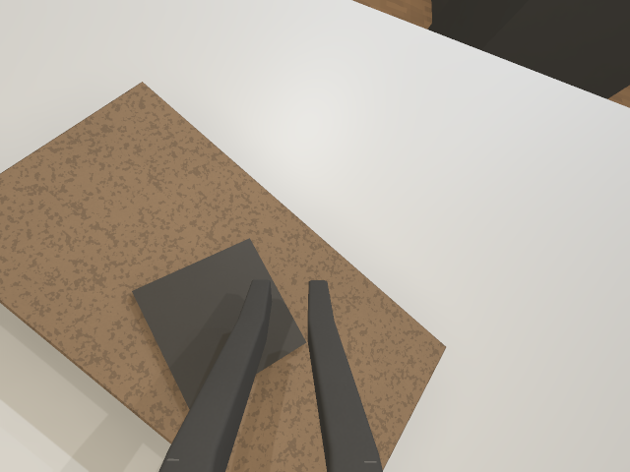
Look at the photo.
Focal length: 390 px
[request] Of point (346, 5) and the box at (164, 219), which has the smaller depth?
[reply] It looks like the box at (164, 219) is nearer.
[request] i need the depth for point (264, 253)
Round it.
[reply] Maybe 7 in.
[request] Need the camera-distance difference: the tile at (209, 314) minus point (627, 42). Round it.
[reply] Just about -36 in.
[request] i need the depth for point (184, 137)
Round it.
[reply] I'd estimate 7 in.
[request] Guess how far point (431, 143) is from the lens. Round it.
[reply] Its depth is about 11 in.
